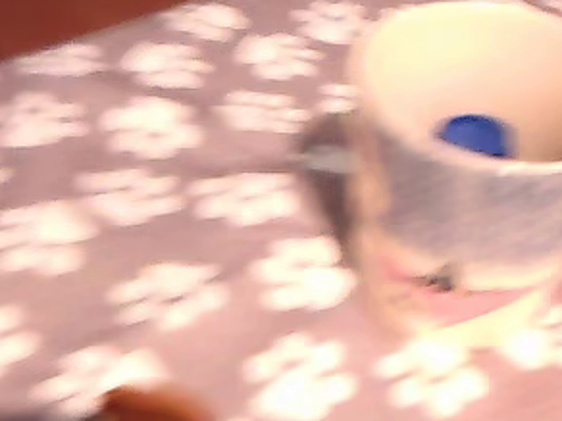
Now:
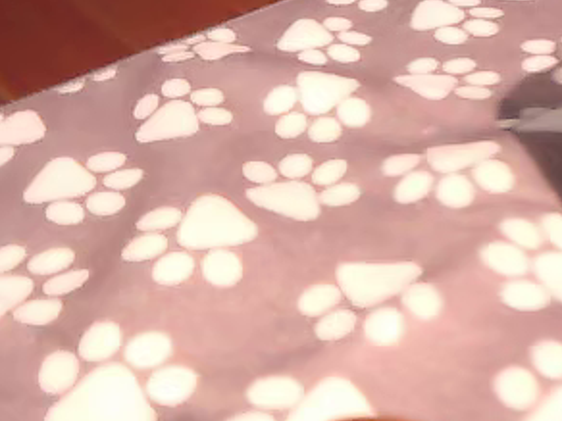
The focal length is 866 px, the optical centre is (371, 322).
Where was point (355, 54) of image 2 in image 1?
[189, 80]
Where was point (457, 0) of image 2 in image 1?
[280, 37]
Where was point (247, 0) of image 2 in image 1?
[107, 15]
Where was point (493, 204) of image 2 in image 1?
[276, 226]
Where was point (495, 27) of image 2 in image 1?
[307, 67]
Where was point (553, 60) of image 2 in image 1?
[348, 103]
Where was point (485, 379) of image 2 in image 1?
[246, 357]
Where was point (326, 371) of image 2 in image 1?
[133, 345]
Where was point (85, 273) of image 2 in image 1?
out of view
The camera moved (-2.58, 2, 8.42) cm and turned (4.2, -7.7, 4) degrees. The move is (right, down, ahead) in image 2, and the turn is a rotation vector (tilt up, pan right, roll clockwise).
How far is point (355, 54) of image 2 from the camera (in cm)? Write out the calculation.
In image 1: (189, 80)
Lens distortion: small
Corrected for the turn = (189, 80) rotated by (-4.2, 7.7, -4) degrees = (296, 160)
Parallax in y = 160 - 54 = 106 px
Pixels from centre = 160 - 322 = -162 px
Depth = (focal length * move down - pixels from centre * move ahead) / parallax = (866 * 2 - (-162) * 8.42) / 106 = (1732 - (-1364.04)) / 106 = 3096.04 / 106 = 29.2 cm
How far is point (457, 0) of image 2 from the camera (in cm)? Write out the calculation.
In image 1: (280, 37)
Lens distortion: small
Corrected for the turn = (280, 37) rotated by (-4.2, 7.7, -4) degrees = (380, 110)
Parallax in y = 110 - 0 = 110 px
Pixels from centre = 110 - 322 = -212 px
Depth = (focal length * move down - pixels from centre * move ahead) / parallax = (866 * 2 - (-212) * 8.42) / 110 = (1732 - (-1785.04)) / 110 = 3517.04 / 110 = 32.0 cm
